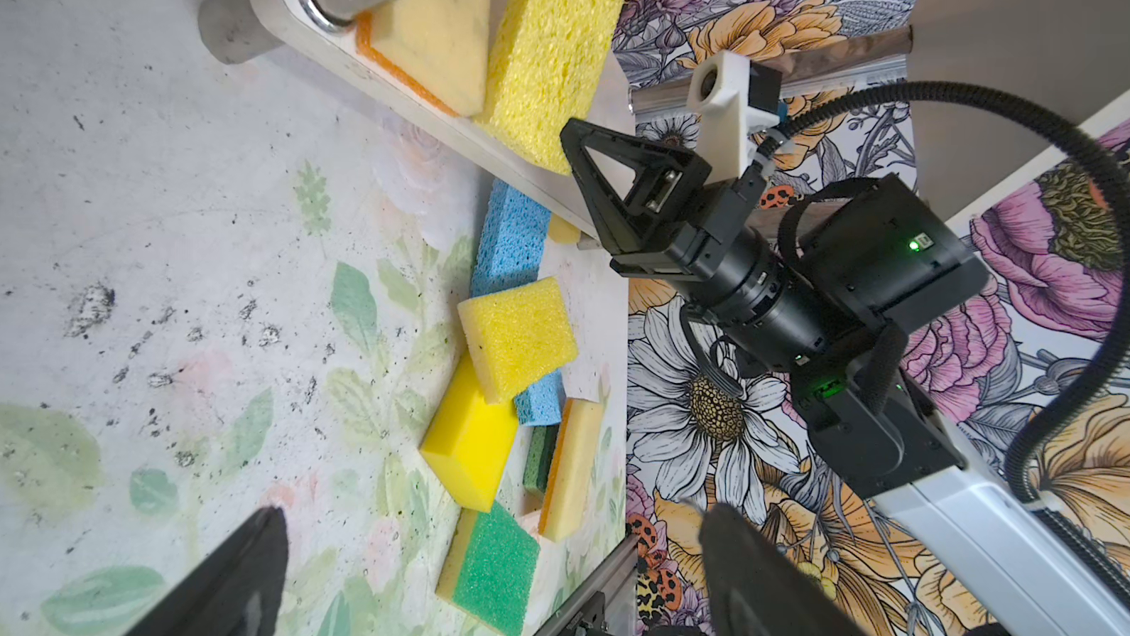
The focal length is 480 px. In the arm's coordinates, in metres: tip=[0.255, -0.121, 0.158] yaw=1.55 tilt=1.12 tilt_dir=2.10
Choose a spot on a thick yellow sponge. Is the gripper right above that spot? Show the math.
Thick yellow sponge: pixel (554, 37)
Going straight down, the gripper lands at: (124, 420)
Gap right in the picture ≈ 0.151 m
Gap up in the picture ≈ 0.167 m
Picture right, in the arm's axes = (cos(yaw), sin(yaw)) = (cos(1.55), sin(1.55)) = (0.021, 1.000)
Picture up, in the arm's axes = (-sin(yaw), cos(yaw)) = (-1.000, 0.021)
Move = gap right * picture right + gap up * picture up = 0.151 * (0.021, 1.000) + 0.167 * (-1.000, 0.021) = (-0.164, 0.155) m
New position = tip + move = (0.255, -0.121) + (-0.164, 0.155) = (0.091, 0.034) m
Distance to move = sqrt((-0.164)^2 + 0.155^2) = 0.226 m
Lined up (within 0.02 m)? 0.226 >= 0.02, so no
